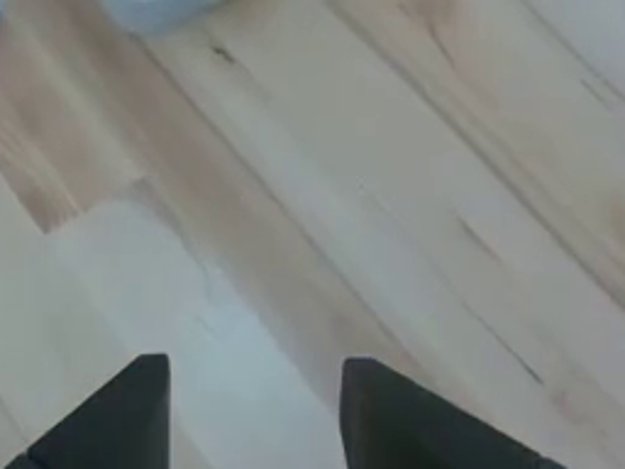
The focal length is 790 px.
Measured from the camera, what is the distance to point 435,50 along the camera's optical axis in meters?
0.35

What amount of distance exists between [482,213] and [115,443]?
0.26 m

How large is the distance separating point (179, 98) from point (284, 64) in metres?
0.05

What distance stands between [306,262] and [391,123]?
0.07 m

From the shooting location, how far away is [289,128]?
12.48 inches

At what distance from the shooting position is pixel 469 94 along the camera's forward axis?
0.34 m

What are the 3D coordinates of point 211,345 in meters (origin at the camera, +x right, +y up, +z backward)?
(-0.035, -0.038, -0.273)

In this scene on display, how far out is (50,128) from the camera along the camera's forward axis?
29.7 cm

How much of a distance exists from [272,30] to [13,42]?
4.20 inches

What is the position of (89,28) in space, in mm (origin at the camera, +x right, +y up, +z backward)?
(-92, 85, -320)

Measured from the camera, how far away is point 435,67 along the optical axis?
34.3 cm

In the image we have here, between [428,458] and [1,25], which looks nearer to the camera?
[428,458]

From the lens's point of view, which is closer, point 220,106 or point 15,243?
point 15,243

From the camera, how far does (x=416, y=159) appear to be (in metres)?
0.32

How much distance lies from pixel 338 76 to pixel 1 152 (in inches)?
5.42

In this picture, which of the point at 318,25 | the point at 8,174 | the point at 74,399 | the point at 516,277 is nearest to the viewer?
the point at 74,399

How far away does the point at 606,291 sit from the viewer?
31.1 cm

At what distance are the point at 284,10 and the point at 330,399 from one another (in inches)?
6.52

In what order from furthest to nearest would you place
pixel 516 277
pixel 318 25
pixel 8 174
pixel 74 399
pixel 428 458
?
pixel 318 25, pixel 516 277, pixel 8 174, pixel 74 399, pixel 428 458

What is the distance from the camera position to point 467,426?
0.285 ft

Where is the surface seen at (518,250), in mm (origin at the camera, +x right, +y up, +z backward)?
(75, -6, -312)

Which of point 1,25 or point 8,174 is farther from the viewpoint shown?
point 1,25

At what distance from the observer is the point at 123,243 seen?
11.15 inches
